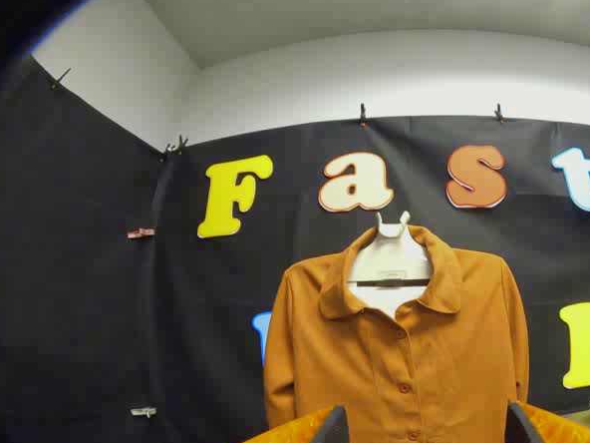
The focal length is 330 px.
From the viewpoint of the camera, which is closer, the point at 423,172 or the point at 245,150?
the point at 423,172

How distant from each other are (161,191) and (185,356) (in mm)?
713

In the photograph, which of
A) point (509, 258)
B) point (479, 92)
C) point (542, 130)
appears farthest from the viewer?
point (479, 92)

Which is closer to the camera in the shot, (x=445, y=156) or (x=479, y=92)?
(x=445, y=156)

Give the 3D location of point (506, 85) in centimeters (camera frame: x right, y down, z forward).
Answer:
(83.8, -75.3, 112.1)

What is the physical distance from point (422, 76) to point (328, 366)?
1371 millimetres

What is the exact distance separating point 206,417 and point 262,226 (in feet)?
2.482

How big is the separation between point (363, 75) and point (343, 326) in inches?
51.63

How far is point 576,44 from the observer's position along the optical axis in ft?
3.786

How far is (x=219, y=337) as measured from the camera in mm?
982

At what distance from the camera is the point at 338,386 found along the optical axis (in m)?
0.438

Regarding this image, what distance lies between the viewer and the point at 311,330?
49.3 centimetres

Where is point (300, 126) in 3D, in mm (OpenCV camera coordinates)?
(-5, -405, 1194)

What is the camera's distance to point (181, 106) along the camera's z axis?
1.710 m

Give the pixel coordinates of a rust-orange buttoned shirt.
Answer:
(406, 377)

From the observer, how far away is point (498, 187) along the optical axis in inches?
35.07

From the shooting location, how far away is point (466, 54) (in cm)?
127.2

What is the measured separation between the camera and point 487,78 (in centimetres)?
116.5
